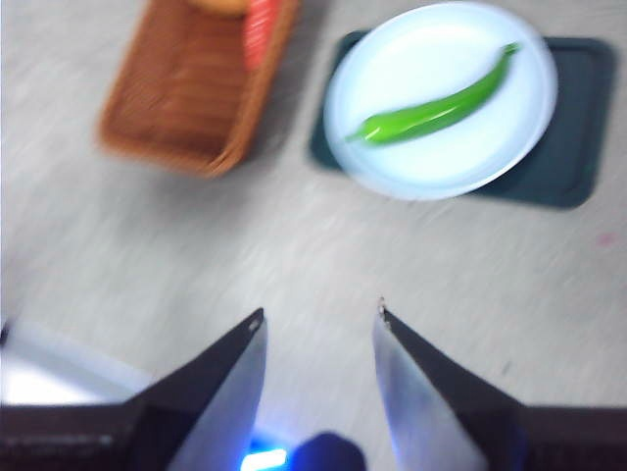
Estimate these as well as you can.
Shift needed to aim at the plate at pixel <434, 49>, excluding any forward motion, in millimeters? 113 millimeters right, 84 millimeters up
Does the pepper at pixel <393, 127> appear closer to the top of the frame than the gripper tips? yes
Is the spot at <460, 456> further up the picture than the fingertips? no
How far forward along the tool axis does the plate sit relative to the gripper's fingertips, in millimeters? approximately 376 millimeters
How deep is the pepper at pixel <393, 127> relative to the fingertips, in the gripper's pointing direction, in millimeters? approximately 310 millimeters
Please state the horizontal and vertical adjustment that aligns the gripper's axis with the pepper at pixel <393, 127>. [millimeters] 66 millimeters right, 17 millimeters up
